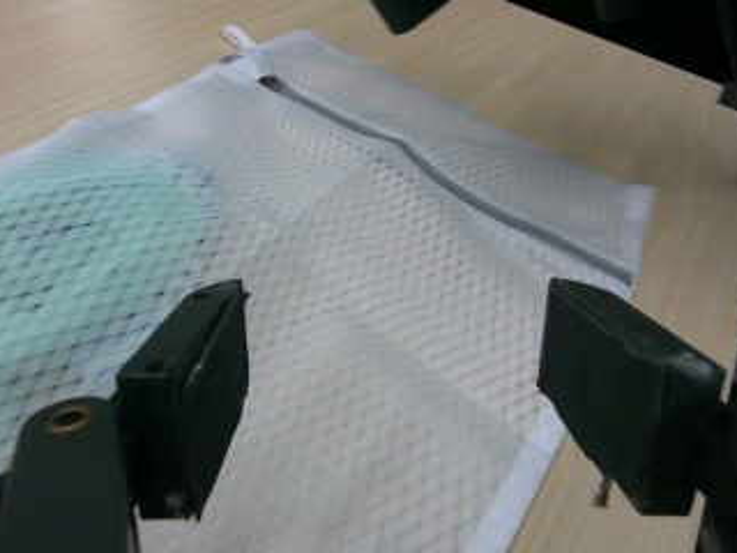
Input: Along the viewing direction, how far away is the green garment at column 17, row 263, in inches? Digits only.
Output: 7.4
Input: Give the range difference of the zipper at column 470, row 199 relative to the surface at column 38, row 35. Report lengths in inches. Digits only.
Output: -1.8
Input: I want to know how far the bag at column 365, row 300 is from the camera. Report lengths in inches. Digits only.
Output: 8.9
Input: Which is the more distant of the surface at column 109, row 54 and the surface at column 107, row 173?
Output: surface at column 109, row 54
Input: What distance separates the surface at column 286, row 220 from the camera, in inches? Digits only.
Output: 9.7
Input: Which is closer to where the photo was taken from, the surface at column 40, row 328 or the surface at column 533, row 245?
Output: surface at column 40, row 328
